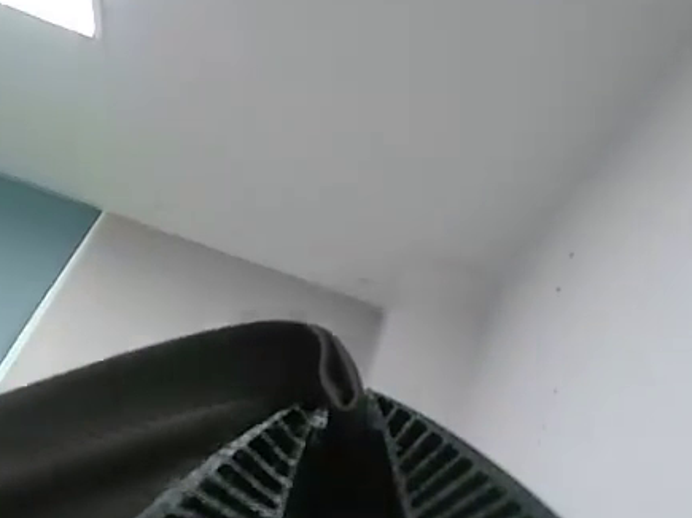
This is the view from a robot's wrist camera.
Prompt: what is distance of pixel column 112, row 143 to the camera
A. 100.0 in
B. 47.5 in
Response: B

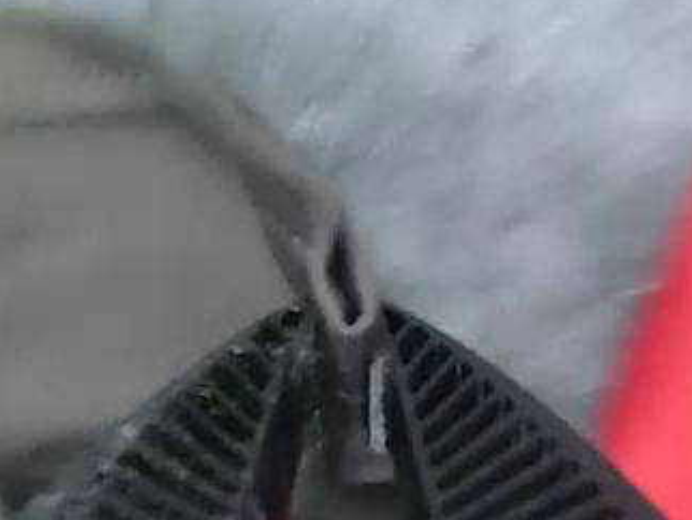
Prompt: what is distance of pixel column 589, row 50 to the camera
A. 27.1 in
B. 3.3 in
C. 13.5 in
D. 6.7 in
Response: D

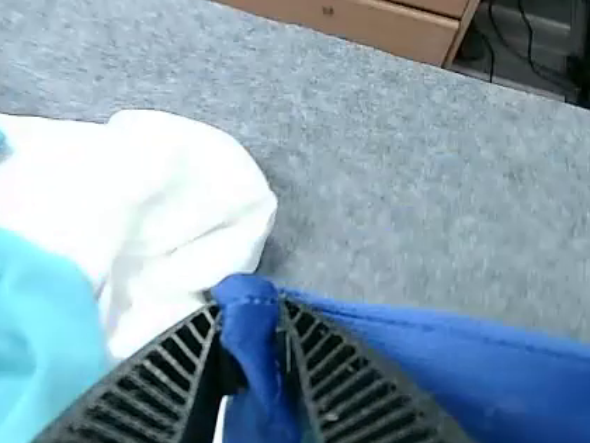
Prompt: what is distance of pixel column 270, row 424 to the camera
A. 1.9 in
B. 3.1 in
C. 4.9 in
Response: C

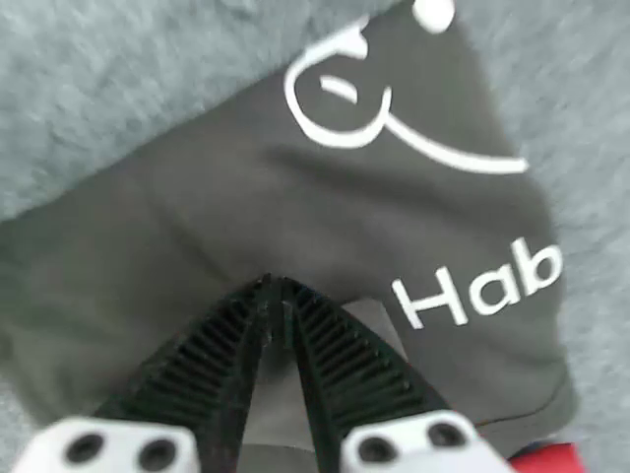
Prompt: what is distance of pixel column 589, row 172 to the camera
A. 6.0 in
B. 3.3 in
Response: A

